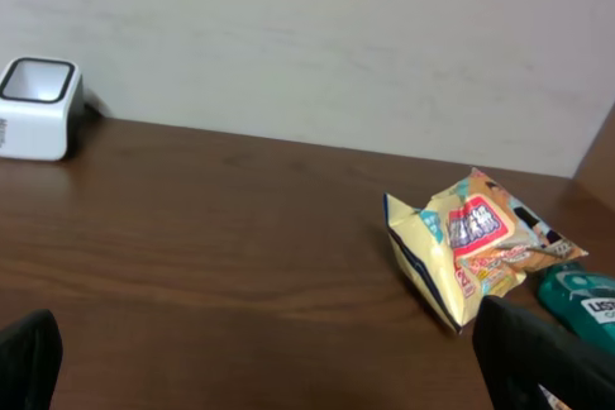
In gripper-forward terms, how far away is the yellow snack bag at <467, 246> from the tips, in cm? 26.0 cm.
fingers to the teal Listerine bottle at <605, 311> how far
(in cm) 37.3 cm.
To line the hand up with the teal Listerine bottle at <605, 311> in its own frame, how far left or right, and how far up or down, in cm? 28.1 cm right / 15.5 cm down.
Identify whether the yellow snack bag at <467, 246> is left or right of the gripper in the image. Right.
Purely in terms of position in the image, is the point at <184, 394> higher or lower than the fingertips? Lower.
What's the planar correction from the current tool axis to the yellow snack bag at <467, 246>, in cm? 19.7 cm right / 13.7 cm down.
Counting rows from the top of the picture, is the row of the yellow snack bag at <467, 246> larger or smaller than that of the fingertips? Smaller.
